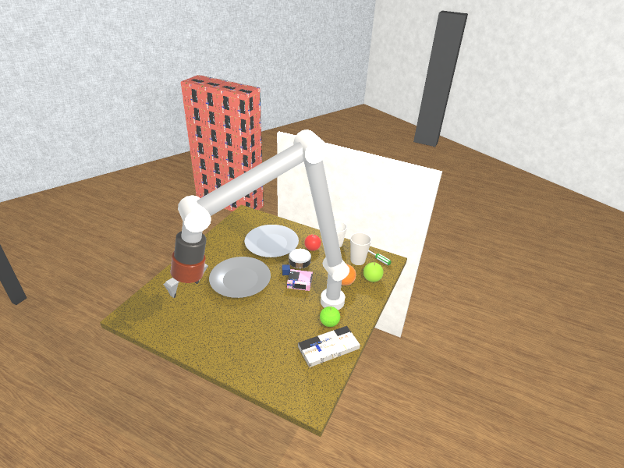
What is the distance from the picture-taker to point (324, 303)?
1.44 m

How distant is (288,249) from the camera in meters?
1.68

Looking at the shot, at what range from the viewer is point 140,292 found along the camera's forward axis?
1.47m

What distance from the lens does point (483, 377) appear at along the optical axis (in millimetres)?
2252

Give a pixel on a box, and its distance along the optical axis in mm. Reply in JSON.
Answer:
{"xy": [328, 345], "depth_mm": 1299}

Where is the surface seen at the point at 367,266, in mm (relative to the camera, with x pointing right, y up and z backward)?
(202, -117, -1545)

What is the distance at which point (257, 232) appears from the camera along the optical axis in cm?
176.3

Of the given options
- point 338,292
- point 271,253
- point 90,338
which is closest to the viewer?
point 338,292

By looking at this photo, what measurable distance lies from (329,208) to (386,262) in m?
0.54

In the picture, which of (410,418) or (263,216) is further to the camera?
(410,418)

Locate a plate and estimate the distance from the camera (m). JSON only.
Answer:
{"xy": [239, 277], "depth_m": 1.553}

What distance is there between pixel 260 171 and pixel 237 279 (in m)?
0.62

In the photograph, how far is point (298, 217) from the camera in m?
2.31

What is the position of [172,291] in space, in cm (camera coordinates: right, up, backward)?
(-35.5, -14.6, -108.8)

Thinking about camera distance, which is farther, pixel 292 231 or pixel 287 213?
pixel 287 213

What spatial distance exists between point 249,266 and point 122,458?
1058 millimetres

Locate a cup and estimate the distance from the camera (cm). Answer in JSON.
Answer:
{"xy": [357, 249], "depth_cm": 158.7}

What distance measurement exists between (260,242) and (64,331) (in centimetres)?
143.7

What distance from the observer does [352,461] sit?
1.87 metres

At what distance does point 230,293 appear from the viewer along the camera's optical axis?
1.47 m
